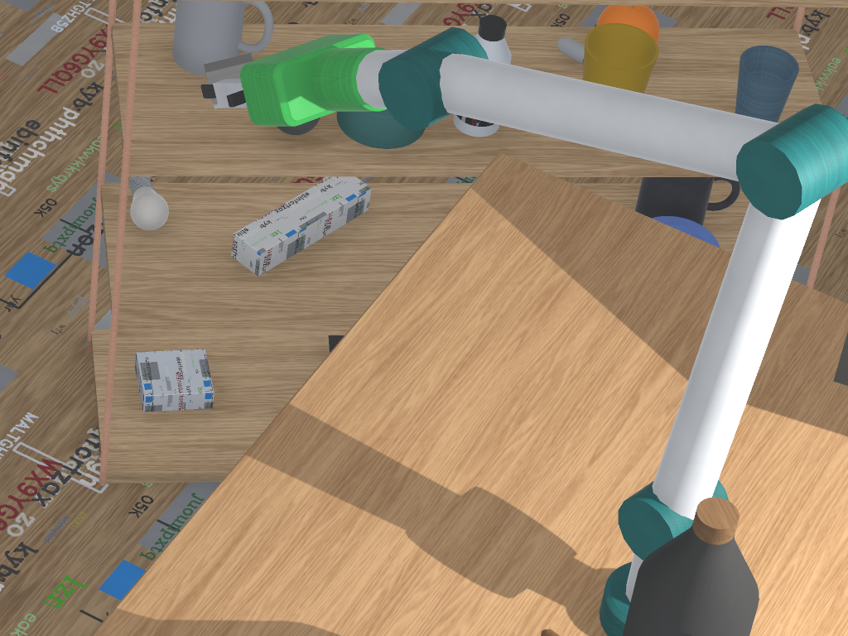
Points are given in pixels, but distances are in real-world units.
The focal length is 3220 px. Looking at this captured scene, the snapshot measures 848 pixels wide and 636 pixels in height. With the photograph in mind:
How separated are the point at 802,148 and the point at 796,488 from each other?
58.3 cm

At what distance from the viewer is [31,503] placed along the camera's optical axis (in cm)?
378.4

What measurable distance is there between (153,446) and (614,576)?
139.1 cm

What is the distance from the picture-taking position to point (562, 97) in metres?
2.323

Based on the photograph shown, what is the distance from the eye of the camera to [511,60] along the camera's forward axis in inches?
145.14

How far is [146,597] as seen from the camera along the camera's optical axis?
251.8 centimetres

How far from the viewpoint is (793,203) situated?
2.175 m

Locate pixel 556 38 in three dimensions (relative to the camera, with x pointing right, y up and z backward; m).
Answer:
(0.153, 0.323, -3.725)

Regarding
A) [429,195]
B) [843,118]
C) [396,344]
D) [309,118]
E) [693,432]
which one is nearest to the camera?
[843,118]

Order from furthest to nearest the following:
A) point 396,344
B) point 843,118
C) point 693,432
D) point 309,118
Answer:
point 396,344 > point 309,118 > point 693,432 > point 843,118

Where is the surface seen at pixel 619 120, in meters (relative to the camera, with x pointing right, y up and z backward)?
(0.138, 0.140, -2.284)

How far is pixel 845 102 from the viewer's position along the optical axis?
4.513m

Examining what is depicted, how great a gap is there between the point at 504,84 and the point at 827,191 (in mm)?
287

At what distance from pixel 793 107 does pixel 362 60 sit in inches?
50.87

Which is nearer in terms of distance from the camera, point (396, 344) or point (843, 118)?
point (843, 118)

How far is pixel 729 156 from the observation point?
7.270 feet

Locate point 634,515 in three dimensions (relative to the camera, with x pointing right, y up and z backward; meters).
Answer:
(0.161, -0.151, -2.456)

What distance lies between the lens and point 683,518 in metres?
2.440

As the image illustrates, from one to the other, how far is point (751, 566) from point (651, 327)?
11.08 inches

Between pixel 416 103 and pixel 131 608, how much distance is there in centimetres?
45.6

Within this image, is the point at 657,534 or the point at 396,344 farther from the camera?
the point at 396,344

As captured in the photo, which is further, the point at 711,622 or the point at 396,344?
the point at 396,344

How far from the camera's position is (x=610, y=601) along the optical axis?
8.292 feet
